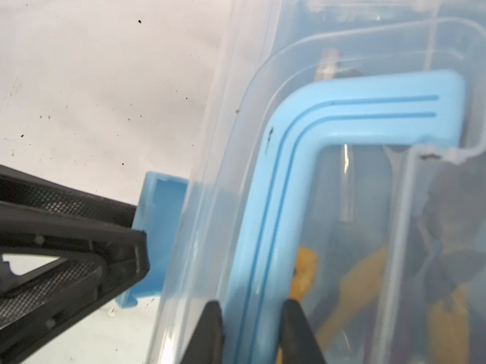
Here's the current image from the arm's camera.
Is the lid handle at (300, 145) left or right of the robot hand?

Right

How far in front of the tool tip does the lid handle at (300, 145) sit along the tool axis, ignoring sideways offset? Roughly is fine.

About 3 cm

